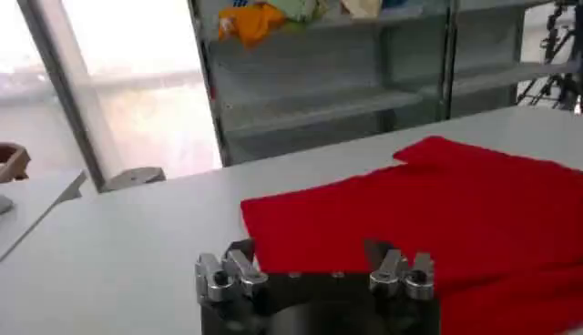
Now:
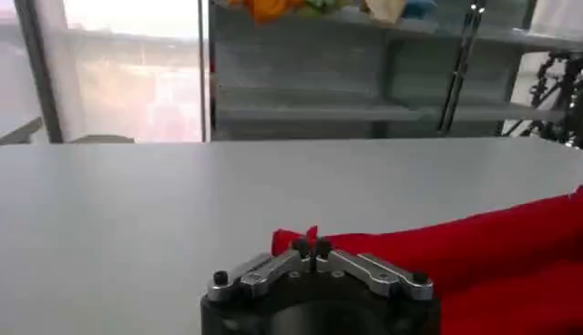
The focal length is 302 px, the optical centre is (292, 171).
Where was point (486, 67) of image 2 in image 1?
[487, 32]
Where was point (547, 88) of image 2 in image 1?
[559, 39]
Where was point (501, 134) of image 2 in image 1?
[516, 96]
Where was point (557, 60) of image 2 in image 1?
[563, 9]
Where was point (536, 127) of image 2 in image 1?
[555, 81]
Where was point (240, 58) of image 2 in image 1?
[242, 77]
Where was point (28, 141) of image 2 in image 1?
[78, 195]
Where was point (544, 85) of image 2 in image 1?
[555, 36]
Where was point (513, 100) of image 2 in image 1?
[523, 59]
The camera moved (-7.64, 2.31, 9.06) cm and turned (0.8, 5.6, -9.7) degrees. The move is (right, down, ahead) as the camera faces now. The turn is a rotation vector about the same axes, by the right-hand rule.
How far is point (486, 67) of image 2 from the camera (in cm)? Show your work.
In image 1: (487, 32)
Lens distortion: small
Corrected for the turn = (487, 32) rotated by (-0.8, -5.6, 9.7) degrees = (465, 75)
Shift in x = 465 - 486 = -21 px
Pixels from centre = 465 - 292 = 173 px
Depth = (focal length * move right - pixels from centre * move ahead) / shift = (302 * (-7.64) - 173 * 9.06) / (-21) = (-2307.28 - 1567.38) / (-21) = -3874.66 / (-21) = 184.5 cm
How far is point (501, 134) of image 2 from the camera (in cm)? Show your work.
In image 1: (516, 96)
Lens distortion: small
Corrected for the turn = (516, 96) rotated by (-0.8, -5.6, 9.7) degrees = (481, 139)
Shift in x = 481 - 501 = -20 px
Pixels from centre = 481 - 292 = 189 px
Depth = (focal length * move right - pixels from centre * move ahead) / shift = (302 * (-7.64) - 189 * 9.06) / (-20) = (-2307.28 - 1712.34) / (-20) = -4019.62 / (-20) = 201.0 cm
